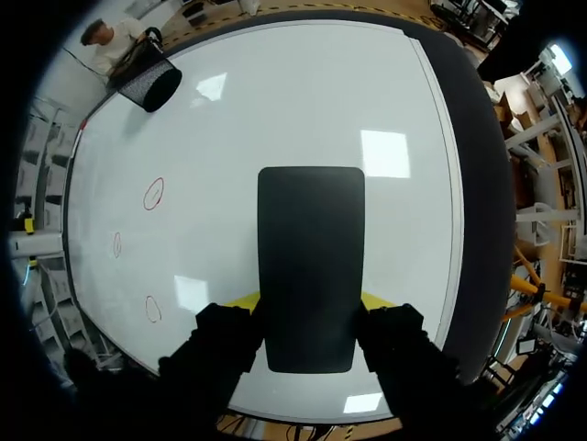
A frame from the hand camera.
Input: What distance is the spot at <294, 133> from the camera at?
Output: Somewhere near 0.168 m.
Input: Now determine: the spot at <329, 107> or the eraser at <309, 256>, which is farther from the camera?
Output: Looks like the spot at <329, 107>.
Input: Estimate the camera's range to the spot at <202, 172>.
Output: Roughly 0.175 m from the viewpoint.
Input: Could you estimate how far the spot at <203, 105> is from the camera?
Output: 0.178 m or so.
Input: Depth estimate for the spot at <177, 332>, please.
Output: Its depth is about 0.177 m.
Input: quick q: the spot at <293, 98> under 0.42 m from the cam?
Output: Yes
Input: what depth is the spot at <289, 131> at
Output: Approximately 0.168 m.
